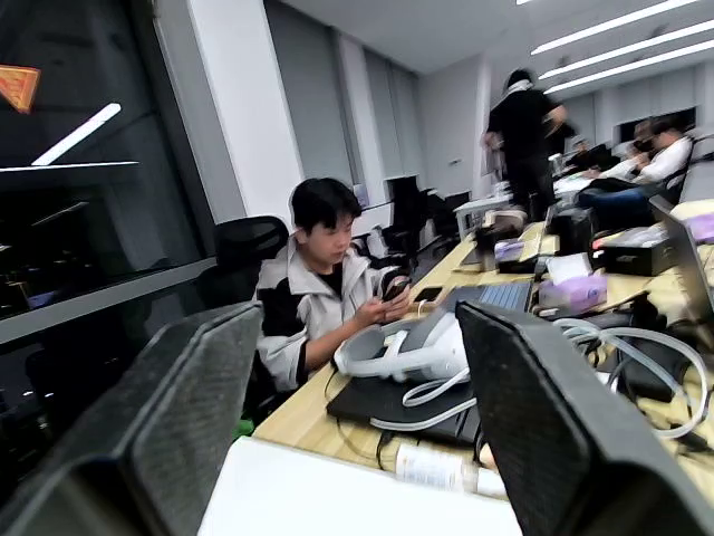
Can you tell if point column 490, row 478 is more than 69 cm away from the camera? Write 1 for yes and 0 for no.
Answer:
0
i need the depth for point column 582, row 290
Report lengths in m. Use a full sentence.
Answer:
Point column 582, row 290 has a depth from the camera of 0.804 m.
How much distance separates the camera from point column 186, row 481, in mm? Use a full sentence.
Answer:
In this image, the depth of point column 186, row 481 is roughly 60 mm.
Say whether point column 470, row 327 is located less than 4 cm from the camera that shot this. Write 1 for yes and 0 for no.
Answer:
0
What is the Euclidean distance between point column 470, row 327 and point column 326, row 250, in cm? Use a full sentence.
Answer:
The vector from point column 470, row 327 to point column 326, row 250 has a length of 92.6 cm.
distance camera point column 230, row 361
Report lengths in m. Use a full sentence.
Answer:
The estimated depth of point column 230, row 361 from the camera is 0.077 m.
